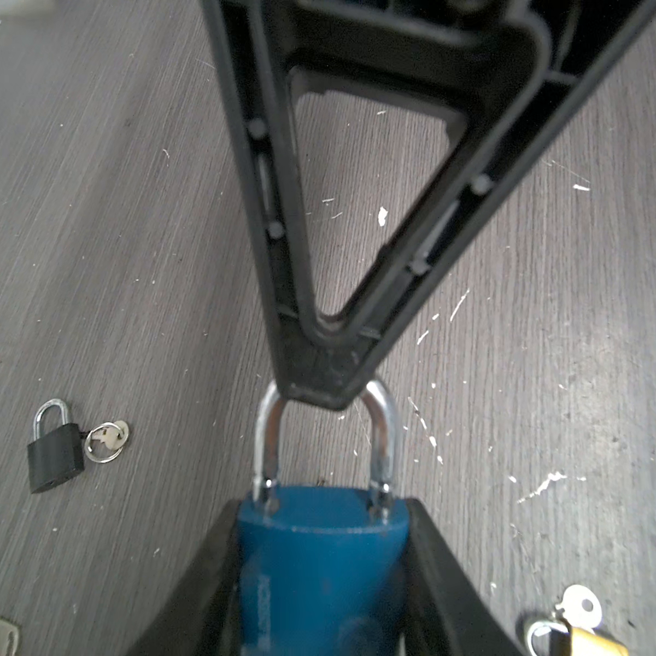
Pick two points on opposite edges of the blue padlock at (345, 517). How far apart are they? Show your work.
Real size: about 3.7 cm
Opposite edges: (238, 517), (408, 517)
Apparent size = 408 - 238 = 170 px
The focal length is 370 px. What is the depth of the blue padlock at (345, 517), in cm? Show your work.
Distance = focal length * real size / apparent size = 370 * 3.7 / 170 = 8.1 cm
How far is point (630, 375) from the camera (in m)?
0.180
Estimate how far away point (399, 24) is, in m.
0.054
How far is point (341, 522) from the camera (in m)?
0.078
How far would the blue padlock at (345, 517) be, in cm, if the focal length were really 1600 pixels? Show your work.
Distance = focal length * real size / apparent size = 1600 * 3.7 / 170 = 34.8 cm
